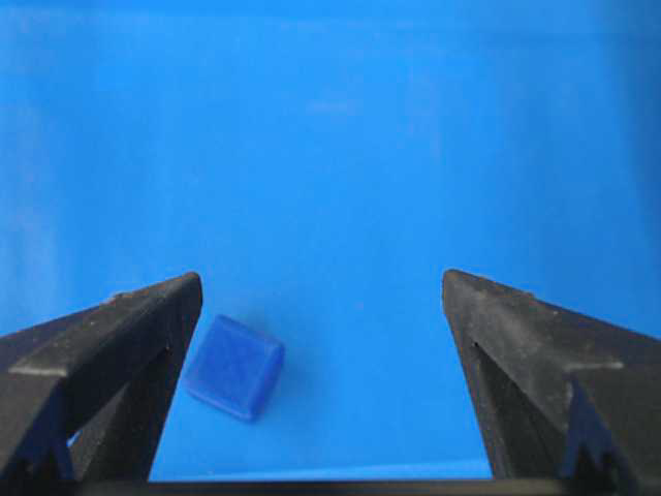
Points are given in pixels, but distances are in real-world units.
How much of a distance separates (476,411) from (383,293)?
24.7cm

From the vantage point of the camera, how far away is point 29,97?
396 mm

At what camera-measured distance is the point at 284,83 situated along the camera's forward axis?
41.5 centimetres

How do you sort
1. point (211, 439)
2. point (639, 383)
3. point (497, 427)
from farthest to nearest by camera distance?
point (211, 439) > point (497, 427) > point (639, 383)

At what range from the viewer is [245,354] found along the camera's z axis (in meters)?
0.32

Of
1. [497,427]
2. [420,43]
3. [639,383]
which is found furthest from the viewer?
[420,43]

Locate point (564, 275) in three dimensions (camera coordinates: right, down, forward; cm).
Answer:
(13.9, 1.1, 39.1)

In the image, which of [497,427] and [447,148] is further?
[447,148]

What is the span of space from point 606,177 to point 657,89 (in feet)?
0.24

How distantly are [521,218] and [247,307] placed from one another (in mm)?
170

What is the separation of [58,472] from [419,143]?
344 mm

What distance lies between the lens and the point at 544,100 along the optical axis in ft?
1.39

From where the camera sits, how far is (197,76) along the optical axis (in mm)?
411

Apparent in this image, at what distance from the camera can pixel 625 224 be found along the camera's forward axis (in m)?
0.40

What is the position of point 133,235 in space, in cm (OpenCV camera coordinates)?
(-10.8, -1.2, 37.5)

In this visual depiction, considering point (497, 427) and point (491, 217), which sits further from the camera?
point (491, 217)

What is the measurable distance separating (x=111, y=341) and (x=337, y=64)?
0.34 metres

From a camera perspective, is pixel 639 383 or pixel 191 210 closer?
pixel 639 383

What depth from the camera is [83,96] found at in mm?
400

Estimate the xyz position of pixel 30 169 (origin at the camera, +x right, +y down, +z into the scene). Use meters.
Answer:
(-0.168, -0.049, 0.381)

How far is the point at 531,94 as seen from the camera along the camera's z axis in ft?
1.39

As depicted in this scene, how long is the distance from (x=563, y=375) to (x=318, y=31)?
37.5 cm

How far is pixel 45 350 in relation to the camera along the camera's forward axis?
97 mm
